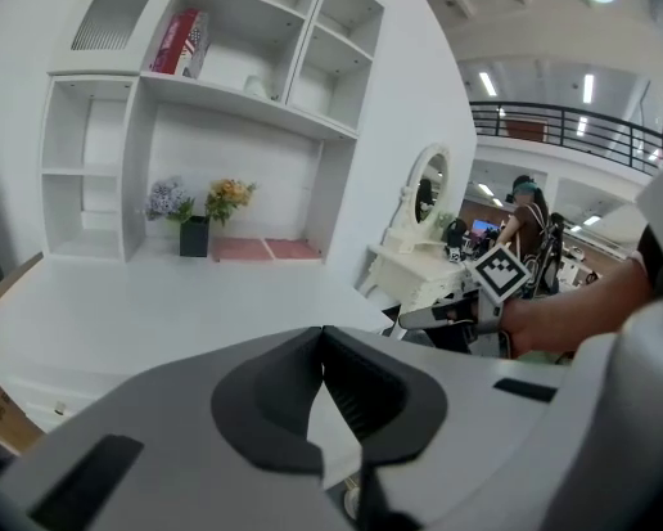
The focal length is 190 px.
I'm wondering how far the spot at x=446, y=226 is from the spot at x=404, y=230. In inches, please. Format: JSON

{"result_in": 26.7}

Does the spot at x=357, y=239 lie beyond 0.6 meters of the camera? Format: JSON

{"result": true}

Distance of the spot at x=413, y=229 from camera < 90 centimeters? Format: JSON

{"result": false}

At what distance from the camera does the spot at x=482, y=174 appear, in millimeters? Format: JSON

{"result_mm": 3811}

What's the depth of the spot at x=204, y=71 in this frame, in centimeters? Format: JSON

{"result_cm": 39.7}

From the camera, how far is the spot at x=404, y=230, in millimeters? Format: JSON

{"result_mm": 1343}

